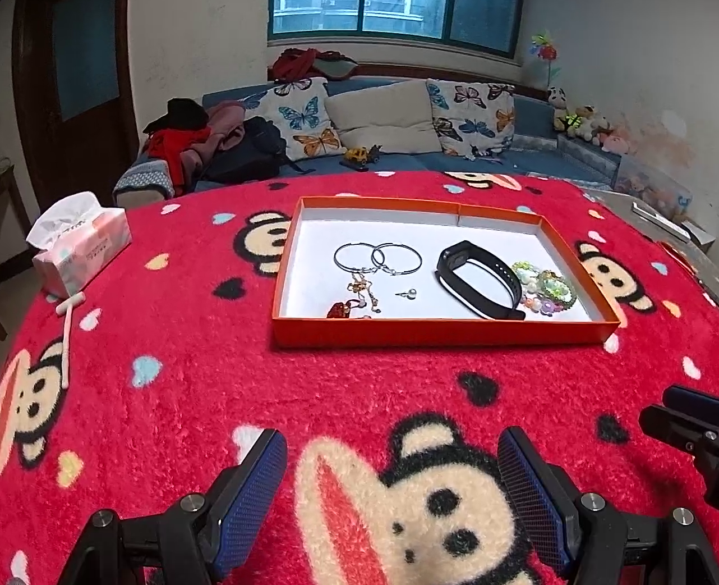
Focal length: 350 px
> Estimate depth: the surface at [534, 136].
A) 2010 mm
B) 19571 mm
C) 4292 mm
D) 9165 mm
A)
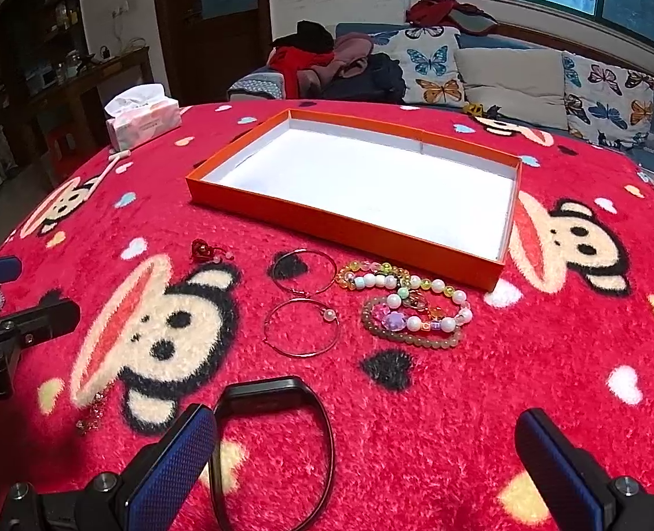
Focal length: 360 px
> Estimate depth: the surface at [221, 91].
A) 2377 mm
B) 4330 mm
A)
